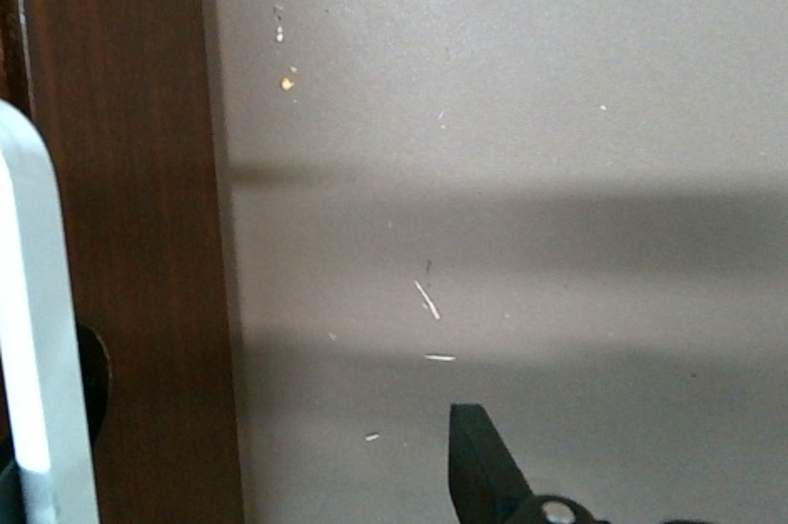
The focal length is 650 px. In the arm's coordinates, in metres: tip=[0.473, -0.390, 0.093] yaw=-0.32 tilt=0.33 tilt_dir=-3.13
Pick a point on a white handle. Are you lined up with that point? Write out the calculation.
White handle: at (0, 147)
Spot straight below the gripper: (353, 282)
Offset right in the picture ≈ -0.029 m
Offset up in the picture ≈ 0.077 m
Picture right, in the arm's axes = (cos(yaw), sin(yaw)) = (cos(-0.32), sin(-0.32)) = (0.949, -0.315)
Picture up, in the arm's axes = (-sin(yaw), cos(yaw)) = (0.315, 0.949)
Move = offset right · picture right + offset up · picture up = -0.029 · (0.949, -0.315) + 0.077 · (0.315, 0.949) = (-0.003, 0.082) m
Goal = tip + move = (0.473, -0.390) + (-0.003, 0.082) = (0.470, -0.308) m
Length of the move = √((-0.003)² + 0.082²) = 0.082 m
Lined up (within 0.02 m)? 0.082 ≥ 0.02, so no
